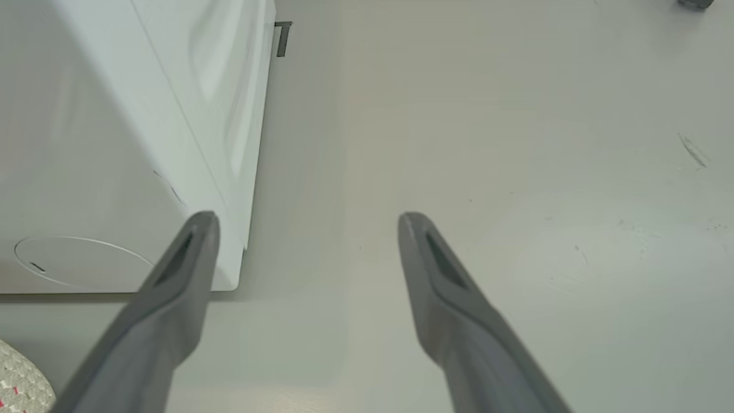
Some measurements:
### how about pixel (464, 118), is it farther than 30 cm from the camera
yep

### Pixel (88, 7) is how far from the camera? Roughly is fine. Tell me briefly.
Maybe 17 cm.

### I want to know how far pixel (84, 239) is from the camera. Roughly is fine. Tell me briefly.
Maybe 29 cm.

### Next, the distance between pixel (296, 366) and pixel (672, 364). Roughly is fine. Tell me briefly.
Best guess: 28 cm.

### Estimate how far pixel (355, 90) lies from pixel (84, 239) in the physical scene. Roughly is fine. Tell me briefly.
I get 35 cm.

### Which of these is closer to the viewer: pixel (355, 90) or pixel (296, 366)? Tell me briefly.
That would be pixel (296, 366).

